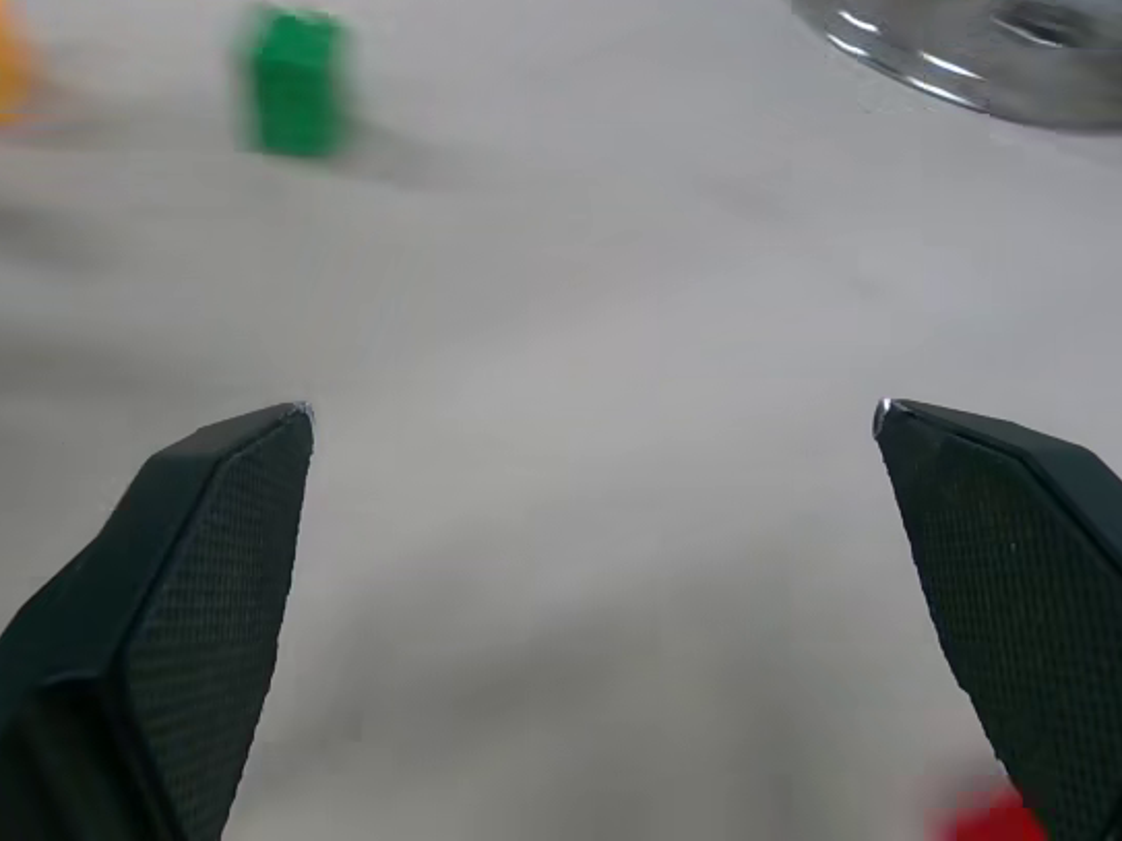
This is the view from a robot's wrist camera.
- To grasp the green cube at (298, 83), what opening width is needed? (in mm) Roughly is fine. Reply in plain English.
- roughly 30 millimetres
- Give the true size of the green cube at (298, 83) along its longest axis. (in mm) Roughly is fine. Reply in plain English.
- Approximately 47 millimetres.
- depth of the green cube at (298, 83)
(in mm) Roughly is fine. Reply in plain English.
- Approximately 259 millimetres.
